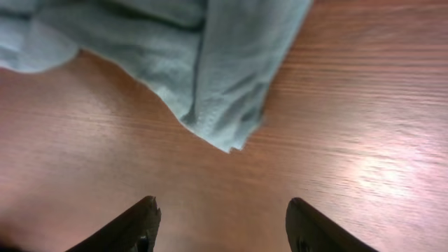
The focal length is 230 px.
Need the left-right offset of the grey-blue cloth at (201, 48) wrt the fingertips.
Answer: Left: 0.4 inches
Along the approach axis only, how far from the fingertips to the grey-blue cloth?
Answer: 1.9 inches
